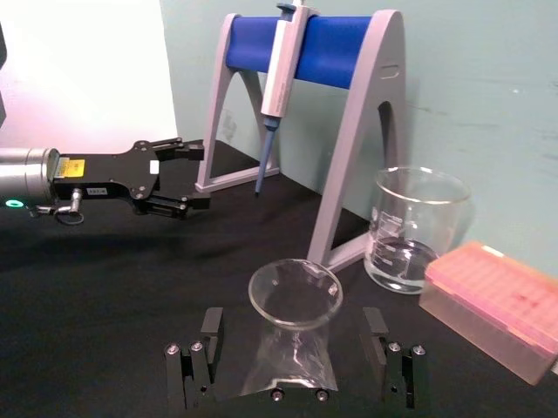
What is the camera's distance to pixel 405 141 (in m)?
0.395

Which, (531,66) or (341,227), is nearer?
(531,66)

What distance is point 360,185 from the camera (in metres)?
0.512

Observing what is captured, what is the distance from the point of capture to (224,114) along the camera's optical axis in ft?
2.641

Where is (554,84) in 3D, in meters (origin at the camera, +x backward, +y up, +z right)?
(-0.293, 0.108, 0.239)

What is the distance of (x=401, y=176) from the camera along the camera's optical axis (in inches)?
15.56

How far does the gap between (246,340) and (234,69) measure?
0.397m

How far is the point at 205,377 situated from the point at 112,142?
102.8cm

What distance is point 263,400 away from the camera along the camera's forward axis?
10.0 cm

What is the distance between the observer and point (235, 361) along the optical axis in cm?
29.5

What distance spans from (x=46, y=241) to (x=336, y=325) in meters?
0.386

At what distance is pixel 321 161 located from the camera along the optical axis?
57.3cm

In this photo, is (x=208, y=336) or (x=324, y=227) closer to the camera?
(x=208, y=336)

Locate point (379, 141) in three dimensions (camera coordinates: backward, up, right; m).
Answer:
(-0.457, 0.090, 0.137)

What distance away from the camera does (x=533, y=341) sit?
0.270 m

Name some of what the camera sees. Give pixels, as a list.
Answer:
- flask (292,348)

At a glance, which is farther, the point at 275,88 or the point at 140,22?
the point at 140,22

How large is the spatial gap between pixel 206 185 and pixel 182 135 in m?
0.542
